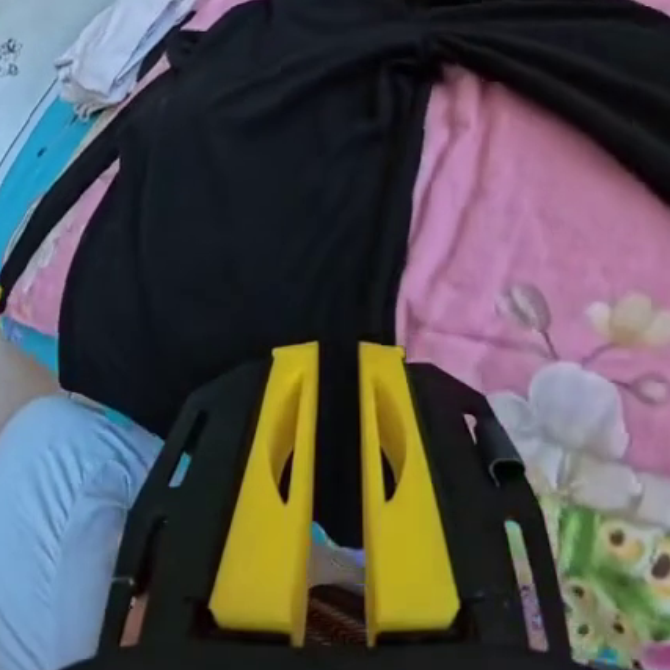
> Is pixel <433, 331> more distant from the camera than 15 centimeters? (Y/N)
Y.
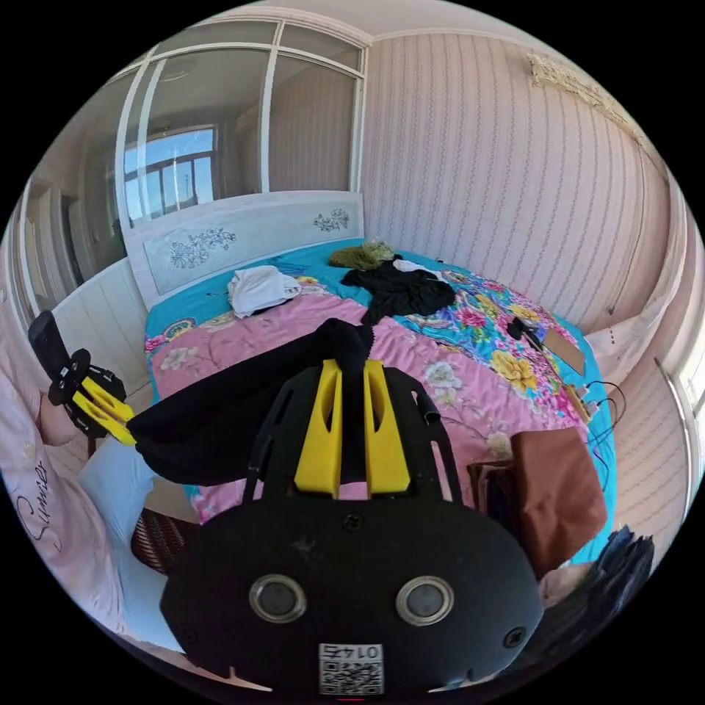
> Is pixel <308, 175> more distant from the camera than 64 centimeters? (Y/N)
Y.
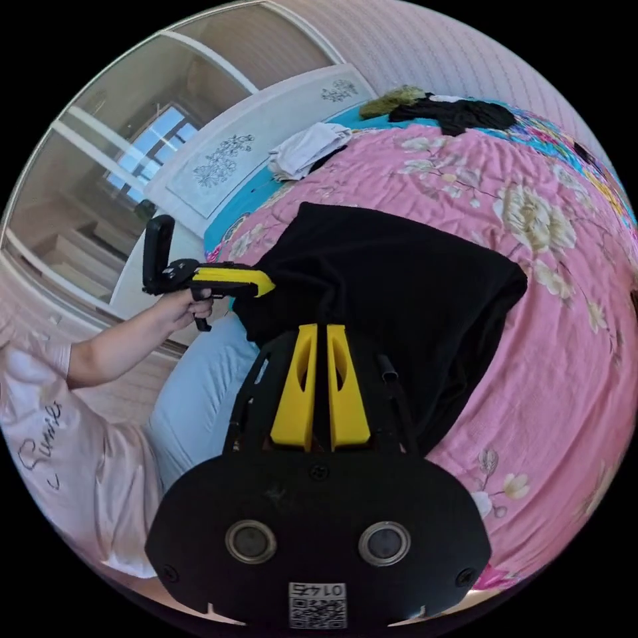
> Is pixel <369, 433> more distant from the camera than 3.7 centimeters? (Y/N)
Y.
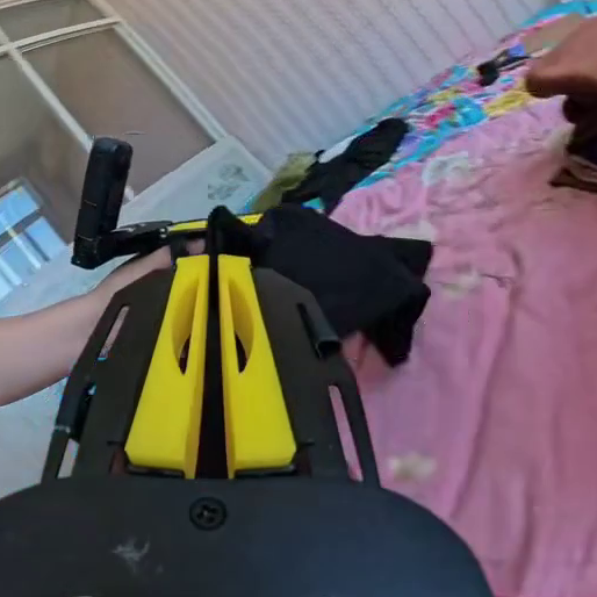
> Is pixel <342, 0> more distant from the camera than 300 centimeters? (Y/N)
N.
